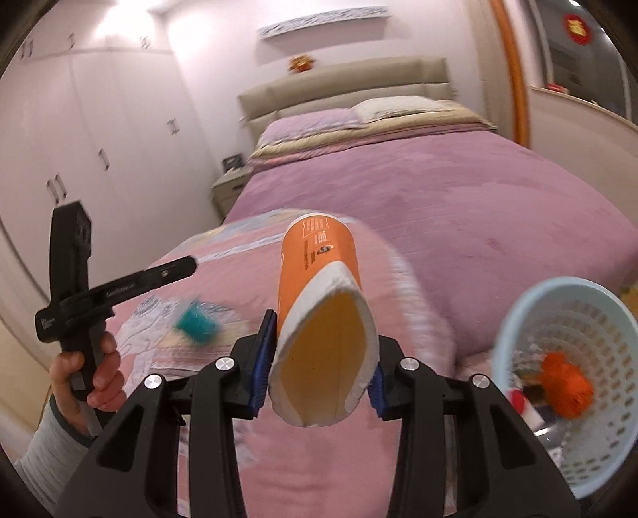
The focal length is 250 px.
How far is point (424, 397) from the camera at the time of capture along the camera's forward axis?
2.36 inches

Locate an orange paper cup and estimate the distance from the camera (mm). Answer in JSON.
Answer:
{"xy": [319, 303], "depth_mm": 76}

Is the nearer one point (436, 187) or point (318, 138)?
point (436, 187)

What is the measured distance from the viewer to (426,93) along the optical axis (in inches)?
65.28

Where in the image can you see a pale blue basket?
(566, 303)

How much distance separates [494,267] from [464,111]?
1.516m

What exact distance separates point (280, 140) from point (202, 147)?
42.61 inches

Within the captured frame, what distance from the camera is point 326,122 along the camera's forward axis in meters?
1.467

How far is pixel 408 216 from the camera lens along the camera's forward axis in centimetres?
68.5

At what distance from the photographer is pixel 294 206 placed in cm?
94.3

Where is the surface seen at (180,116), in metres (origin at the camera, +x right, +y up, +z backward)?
(-1.233, 1.272, -1.679)

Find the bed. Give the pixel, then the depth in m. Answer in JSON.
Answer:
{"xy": [439, 191], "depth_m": 0.754}

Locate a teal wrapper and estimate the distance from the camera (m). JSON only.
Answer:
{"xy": [197, 325], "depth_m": 0.264}

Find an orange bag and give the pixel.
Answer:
[566,385]

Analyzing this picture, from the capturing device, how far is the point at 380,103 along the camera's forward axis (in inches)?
58.99

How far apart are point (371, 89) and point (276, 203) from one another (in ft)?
4.963

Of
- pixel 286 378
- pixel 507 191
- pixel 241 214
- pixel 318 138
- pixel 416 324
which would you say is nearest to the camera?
pixel 286 378

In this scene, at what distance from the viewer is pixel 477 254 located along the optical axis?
1.635ft

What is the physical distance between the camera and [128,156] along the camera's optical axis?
1101mm

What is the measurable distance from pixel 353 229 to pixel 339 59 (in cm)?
219.3

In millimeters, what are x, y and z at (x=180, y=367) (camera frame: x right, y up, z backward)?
(-169, -134, -246)
